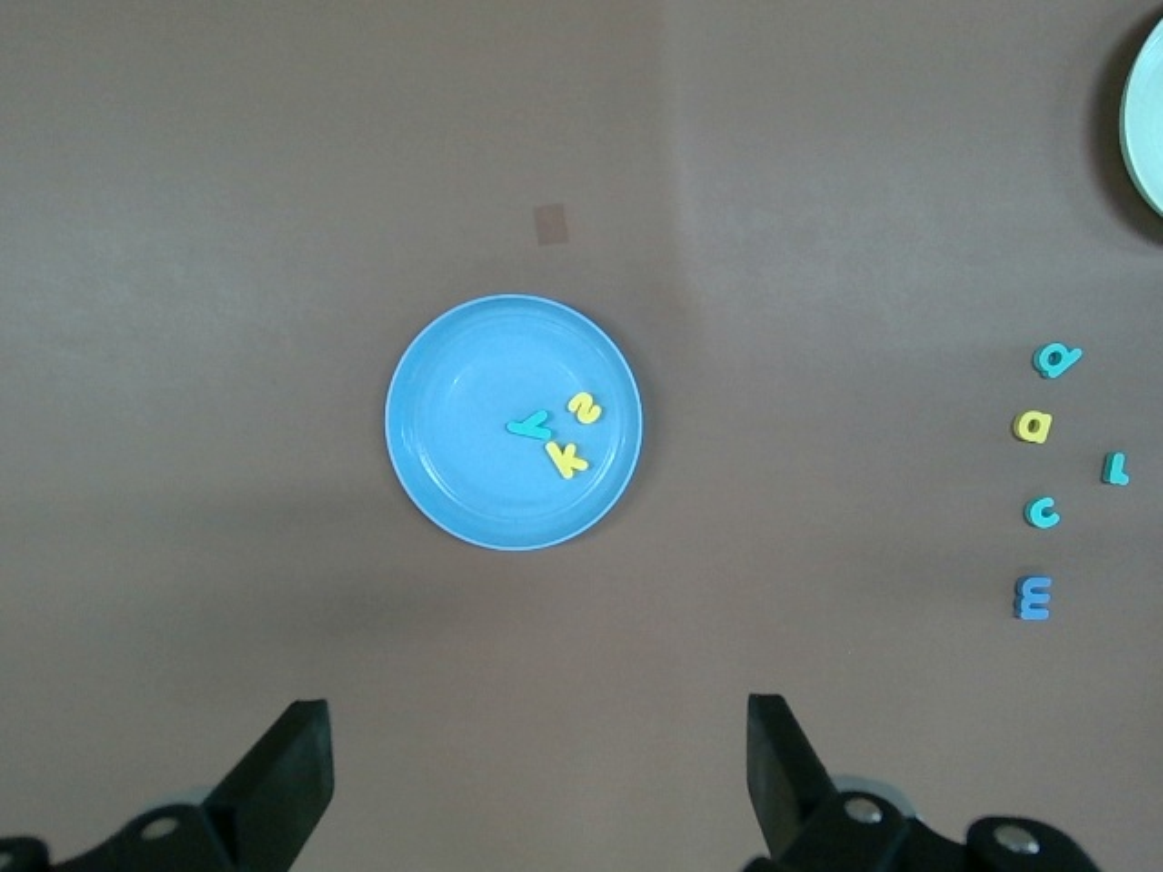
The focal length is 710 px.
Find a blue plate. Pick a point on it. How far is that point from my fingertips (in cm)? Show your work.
Where the fingertips would meet: pixel (543, 710), depth ≈ 16.4 cm
Blue plate: pixel (506, 358), depth ≈ 55.6 cm
Ahead = object depth - fingertip depth = 55.6 - 16.4 = 39.2 cm
Right of the fingertips ≈ -5.4 cm
Down from the fingertips ≈ -12.9 cm
Total distance = √(ahead² + right² + down²) = √(39.2² + (-5.4)² + (-12.9)²) = 41.6 cm
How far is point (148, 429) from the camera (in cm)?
56.5
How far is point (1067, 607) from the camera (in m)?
0.586
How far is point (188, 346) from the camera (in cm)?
55.7
